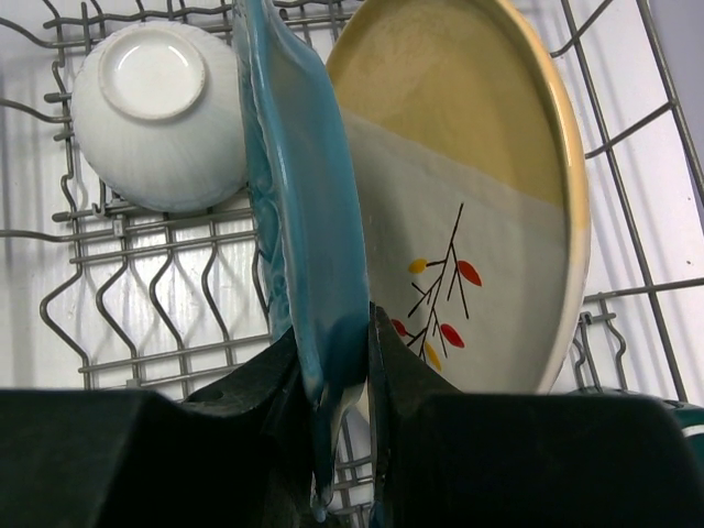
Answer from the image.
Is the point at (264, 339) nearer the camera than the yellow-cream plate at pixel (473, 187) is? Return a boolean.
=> False
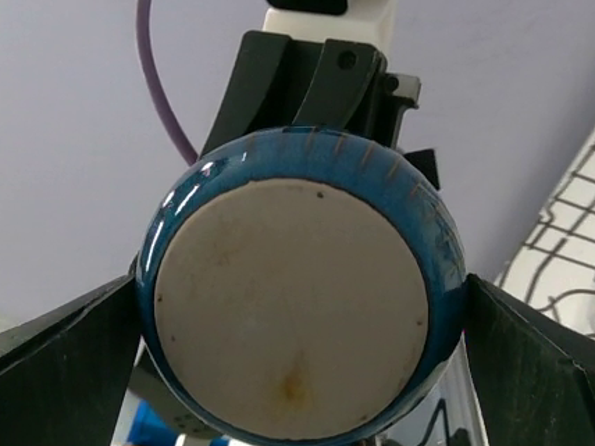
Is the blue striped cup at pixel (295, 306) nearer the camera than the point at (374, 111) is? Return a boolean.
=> True
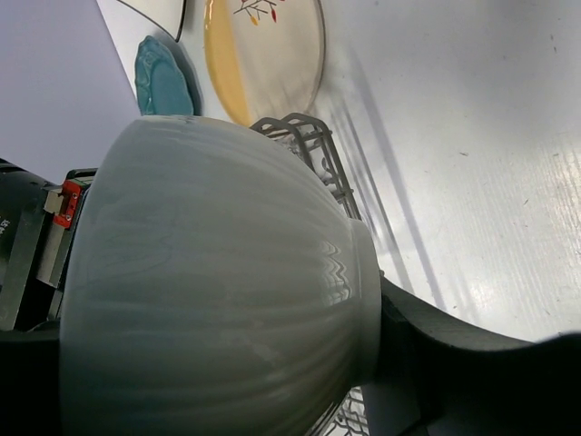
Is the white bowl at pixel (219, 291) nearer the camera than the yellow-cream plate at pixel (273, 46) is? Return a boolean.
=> True
